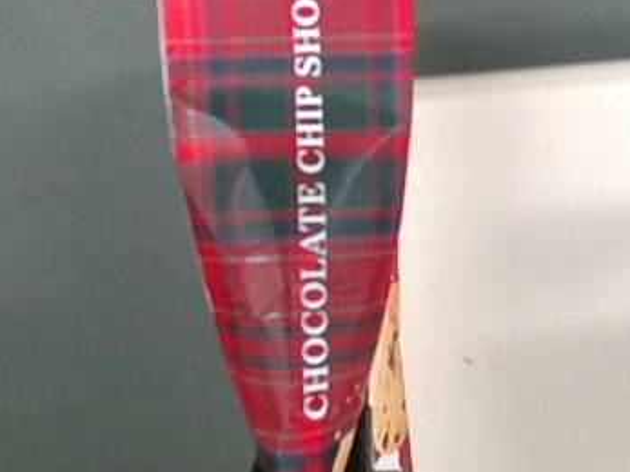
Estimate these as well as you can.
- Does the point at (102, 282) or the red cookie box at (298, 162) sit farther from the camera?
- the point at (102, 282)
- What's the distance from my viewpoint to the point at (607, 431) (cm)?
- roughly 33.1 cm
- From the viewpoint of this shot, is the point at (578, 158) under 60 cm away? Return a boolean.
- true
